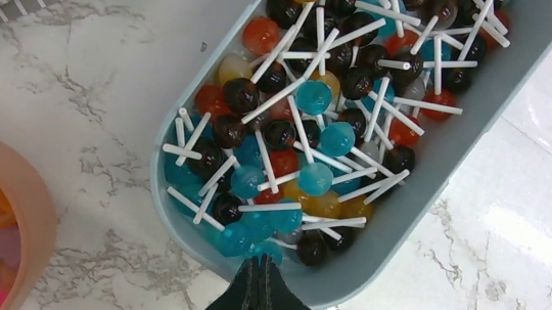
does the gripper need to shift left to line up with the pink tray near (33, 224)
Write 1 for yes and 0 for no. 1
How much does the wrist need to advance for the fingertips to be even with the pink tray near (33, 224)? 7mm
